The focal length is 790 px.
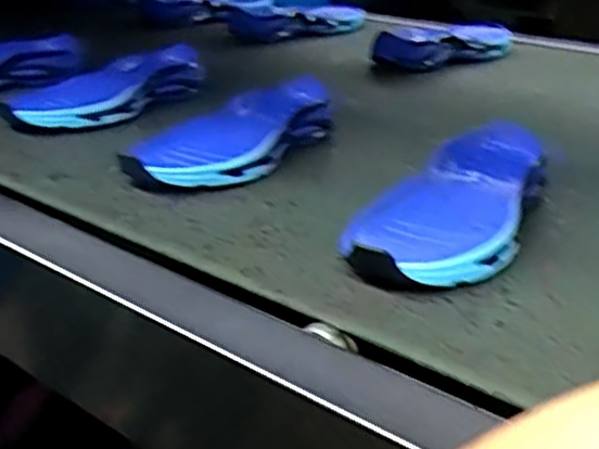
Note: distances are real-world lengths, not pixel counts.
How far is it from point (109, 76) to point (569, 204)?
415 mm

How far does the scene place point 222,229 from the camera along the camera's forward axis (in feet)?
1.679

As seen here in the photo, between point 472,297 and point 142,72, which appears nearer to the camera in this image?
point 472,297

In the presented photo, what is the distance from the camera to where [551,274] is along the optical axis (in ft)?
1.518

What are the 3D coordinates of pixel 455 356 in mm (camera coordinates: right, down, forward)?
(75, 64, 382)

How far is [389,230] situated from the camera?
47.7 centimetres

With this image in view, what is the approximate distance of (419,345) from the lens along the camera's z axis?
15.51 inches

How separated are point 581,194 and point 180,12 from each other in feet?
2.361

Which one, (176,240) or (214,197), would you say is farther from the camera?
(214,197)

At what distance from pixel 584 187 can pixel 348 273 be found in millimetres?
231

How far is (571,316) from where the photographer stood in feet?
1.385

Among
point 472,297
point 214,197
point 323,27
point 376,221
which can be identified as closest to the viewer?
point 472,297

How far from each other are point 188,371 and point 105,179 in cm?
16.3

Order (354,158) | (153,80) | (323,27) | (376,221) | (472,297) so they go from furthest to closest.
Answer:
(323,27) > (153,80) > (354,158) > (376,221) > (472,297)

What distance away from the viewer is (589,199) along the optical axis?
56.6 cm

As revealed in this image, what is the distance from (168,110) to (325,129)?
0.181 metres

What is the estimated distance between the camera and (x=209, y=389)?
0.623 m

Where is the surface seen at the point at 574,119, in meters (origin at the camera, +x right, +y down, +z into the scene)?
(0.249, -0.095, 0.716)

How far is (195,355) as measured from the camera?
61.4 centimetres

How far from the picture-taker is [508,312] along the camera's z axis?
1.370 ft

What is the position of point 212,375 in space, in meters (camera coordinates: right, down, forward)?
(-0.068, 0.118, 0.618)

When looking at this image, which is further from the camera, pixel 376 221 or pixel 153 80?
pixel 153 80

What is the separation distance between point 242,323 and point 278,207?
0.147m
